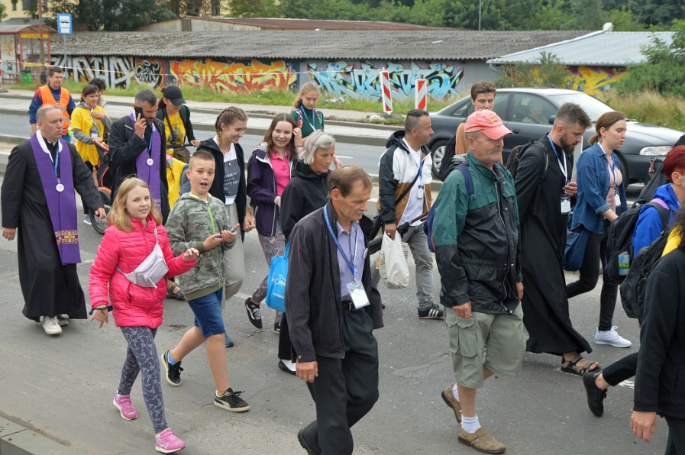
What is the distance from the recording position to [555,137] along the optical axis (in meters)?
5.74

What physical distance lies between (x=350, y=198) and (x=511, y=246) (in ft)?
4.00

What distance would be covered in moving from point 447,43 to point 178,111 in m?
30.4

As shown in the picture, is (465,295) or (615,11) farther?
(615,11)

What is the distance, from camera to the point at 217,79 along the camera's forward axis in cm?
4086

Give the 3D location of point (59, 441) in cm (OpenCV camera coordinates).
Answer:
(-171, 129, 483)

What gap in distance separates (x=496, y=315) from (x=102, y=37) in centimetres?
5160

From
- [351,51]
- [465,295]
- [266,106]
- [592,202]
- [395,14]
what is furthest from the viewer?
[395,14]

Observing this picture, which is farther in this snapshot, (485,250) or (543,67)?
(543,67)

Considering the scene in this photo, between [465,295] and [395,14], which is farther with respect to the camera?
[395,14]

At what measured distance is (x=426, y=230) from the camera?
5.76m

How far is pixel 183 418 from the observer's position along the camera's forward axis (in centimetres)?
519

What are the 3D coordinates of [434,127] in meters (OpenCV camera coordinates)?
(1.60, -1.75, 14.05)

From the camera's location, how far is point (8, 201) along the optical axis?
6.48m

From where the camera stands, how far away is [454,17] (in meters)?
65.9

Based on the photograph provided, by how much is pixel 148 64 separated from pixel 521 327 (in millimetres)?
42380

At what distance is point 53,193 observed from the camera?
658 centimetres

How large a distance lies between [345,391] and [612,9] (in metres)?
70.3

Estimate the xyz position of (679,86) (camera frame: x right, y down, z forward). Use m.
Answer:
(9.18, -3.84, 21.99)

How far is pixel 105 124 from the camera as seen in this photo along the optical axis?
10.2 meters

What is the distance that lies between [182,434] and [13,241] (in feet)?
19.6

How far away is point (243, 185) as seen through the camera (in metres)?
6.76

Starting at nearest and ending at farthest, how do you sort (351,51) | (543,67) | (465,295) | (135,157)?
(465,295) < (135,157) < (543,67) < (351,51)
